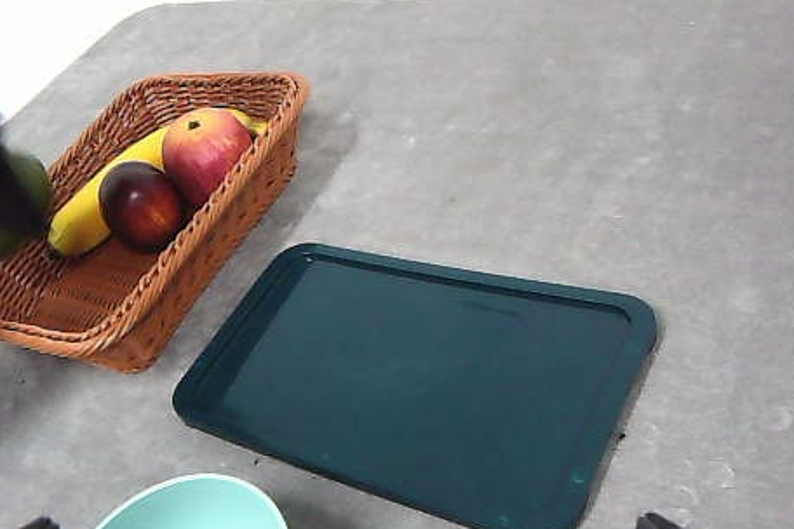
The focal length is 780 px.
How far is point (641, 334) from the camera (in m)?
0.426
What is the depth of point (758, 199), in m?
0.476
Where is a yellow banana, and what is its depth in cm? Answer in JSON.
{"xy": [89, 202], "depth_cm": 59.2}
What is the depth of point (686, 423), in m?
0.394
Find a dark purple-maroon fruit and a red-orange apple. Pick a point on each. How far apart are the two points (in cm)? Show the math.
Dark purple-maroon fruit: at (140, 202), depth ≈ 56.5 cm
Red-orange apple: at (206, 148), depth ≈ 56.2 cm
Gap across the image ≈ 6.1 cm
Depth gap = 56.5 - 56.2 = 0.3 cm
Distance = sqrt(gap across the image^2 + depth gap^2) = sqrt(6.1^2 + 0.3^2) = 6.1 cm
